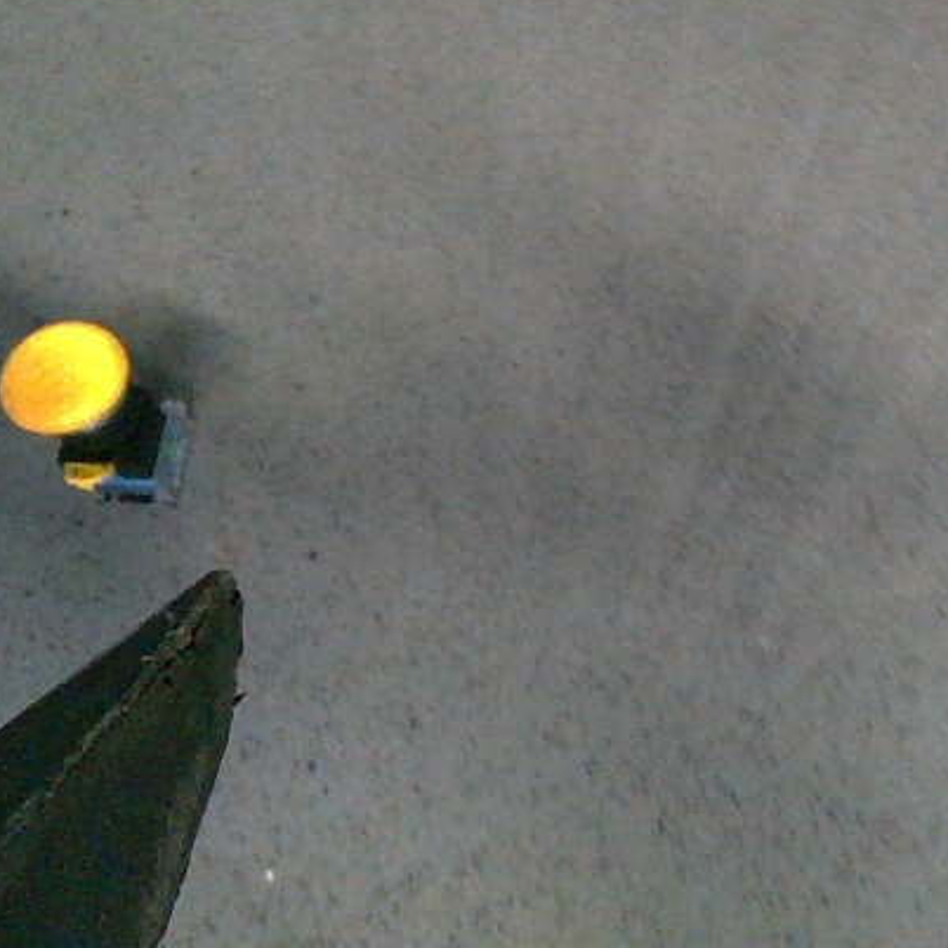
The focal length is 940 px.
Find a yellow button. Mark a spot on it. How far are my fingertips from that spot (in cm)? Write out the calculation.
Where the fingertips would meet: at (628, 604), depth ≈ 10.0 cm
Yellow button: at (64, 380), depth ≈ 28.9 cm
Forward = object depth - fingertip depth = 28.9 - 10.0 = 18.9 cm
Right of the fingertips ≈ -15.9 cm
Down from the fingertips ≈ -2.6 cm
Straight-line distance = √(forward² + right² + down²) = √(18.9² + (-15.9)² + (-2.6)²) = 24.8 cm
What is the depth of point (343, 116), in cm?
44.2
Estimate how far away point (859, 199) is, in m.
0.42
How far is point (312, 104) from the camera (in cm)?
44.6
